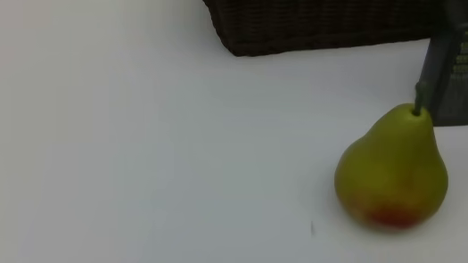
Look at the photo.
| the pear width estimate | 70 mm. |
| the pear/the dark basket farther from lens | The dark basket. |
